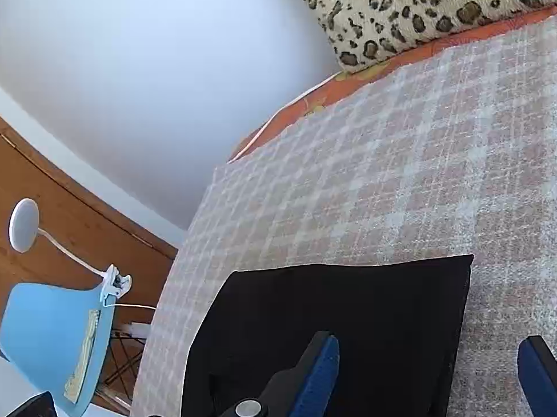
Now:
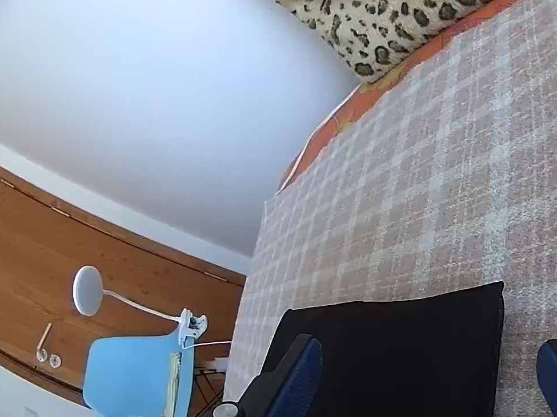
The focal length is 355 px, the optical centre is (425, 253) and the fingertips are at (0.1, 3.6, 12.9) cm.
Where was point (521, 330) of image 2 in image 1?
[483, 299]
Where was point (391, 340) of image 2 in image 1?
[355, 301]
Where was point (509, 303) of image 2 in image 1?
[473, 277]
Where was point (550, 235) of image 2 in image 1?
[516, 224]
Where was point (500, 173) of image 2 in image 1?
[475, 169]
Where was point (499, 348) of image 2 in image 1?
[462, 315]
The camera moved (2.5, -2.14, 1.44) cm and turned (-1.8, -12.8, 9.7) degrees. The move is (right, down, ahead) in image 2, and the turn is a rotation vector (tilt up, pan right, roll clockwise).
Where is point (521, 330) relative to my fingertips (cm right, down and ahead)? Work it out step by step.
Same point in image 1: (483, 299)
Lens distortion: small
Corrected for the turn = (483, 299) rotated by (1.8, 12.8, -9.7) degrees = (575, 272)
Shift in y = 272 − 330 = -58 px
Pixels from centre = 272 − 253 = 19 px
Depth = (focal length × move down − pixels from centre × move ahead) / shift = (355 × (-2.14) − 19 × 1.44) / (-58) = (-759.7 − 27.36) / (-58) = -787.06 / (-58) = 13.6 cm
Right of the camera ≈ 3.9 cm
Down from the camera ≈ 3.1 cm
Offset = (right, down, depth) − fingertips = (3.9, 3.1, 13.6) − (0.1, 3.6, 12.9) = (3.8, -0.5, 0.7) cm
Would closing now pinch that exact spot? maybe
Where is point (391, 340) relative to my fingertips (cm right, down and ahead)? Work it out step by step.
Same point in image 1: (355, 301)
Lens distortion: small
Corrected for the turn = (355, 301) rotated by (1.8, 12.8, -9.7) degrees = (443, 293)
Shift in x = 443 − 391 = 52 px
Pixels from centre = 443 − 425 = 18 px
Depth = (focal length × move right − pixels from centre × move ahead) / shift = (355 × 2.5 − 18 × 1.44) / 52 = (887.5 − 25.92) / 52 = 861.58 / 52 = 16.6 cm
Right of the camera = (x − centre x) × depth / focal length = (391 − 425) × 16.6 / 355 = -1.6 cm
Down from the camera = (y − centre y) × depth / focal length = (340 − 253) × 16.6 / 355 = 4.1 cm
Offset = (right, down, depth) − fingertips = (-1.6, 4.1, 16.6) − (0.1, 3.6, 12.9) = (-1.7, 0.5, 3.7) cm
Would closing now pinch that exact spot? no
